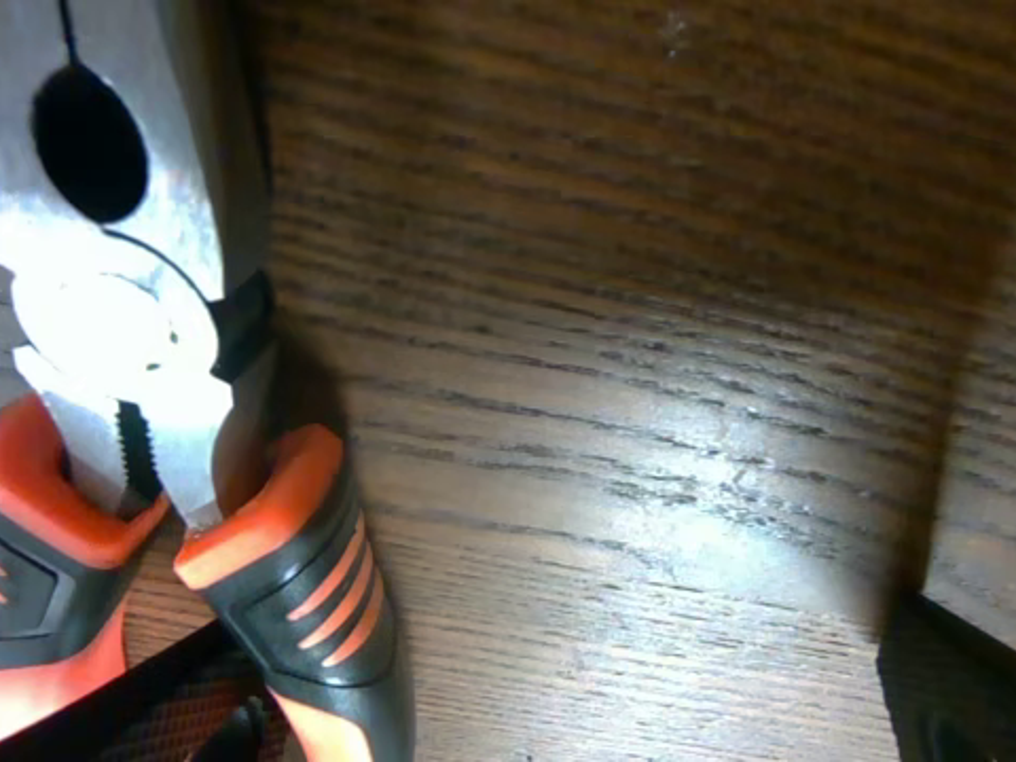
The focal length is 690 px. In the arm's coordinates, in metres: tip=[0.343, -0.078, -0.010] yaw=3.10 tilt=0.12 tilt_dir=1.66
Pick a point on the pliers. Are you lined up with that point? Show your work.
Pliers: pixel (117, 176)
Going straight down, the gripper lands at: (587, 616)
Gap right in the picture: about -0.036 m
Gap up in the picture: about 0.066 m
Picture right, in the arm's axes = (cos(yaw), sin(yaw)) = (cos(3.10), sin(3.10)) = (-0.999, 0.042)
Picture up, in the arm's axes = (-sin(yaw), cos(yaw)) = (-0.042, -0.999)
Move = gap right * picture right + gap up * picture up = -0.036 * (-0.999, 0.042) + 0.066 * (-0.042, -0.999) = (0.033, -0.067) m
Target = tip + move = (0.343, -0.078) + (0.033, -0.067) = (0.376, -0.145) m
Distance to move = sqrt(0.033^2 + (-0.067)^2) = 0.075 m
Lined up (within 0.02 m)? 0.075 >= 0.02, so no
